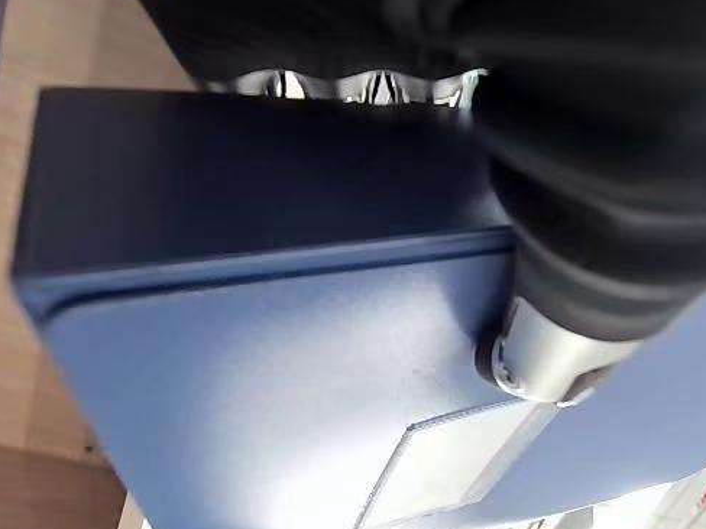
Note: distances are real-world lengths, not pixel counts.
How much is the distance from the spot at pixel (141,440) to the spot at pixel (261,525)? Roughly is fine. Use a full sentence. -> Measured in 3D, the distance from the spot at pixel (141,440) to the spot at pixel (261,525) is 63 millimeters.
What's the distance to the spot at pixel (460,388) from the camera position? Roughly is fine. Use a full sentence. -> The spot at pixel (460,388) sits 107 millimeters from the camera.
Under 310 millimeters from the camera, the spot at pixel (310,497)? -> yes
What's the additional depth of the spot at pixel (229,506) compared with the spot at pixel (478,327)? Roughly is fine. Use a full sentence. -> In this image, the spot at pixel (229,506) is behind the spot at pixel (478,327) by roughly 27 millimeters.
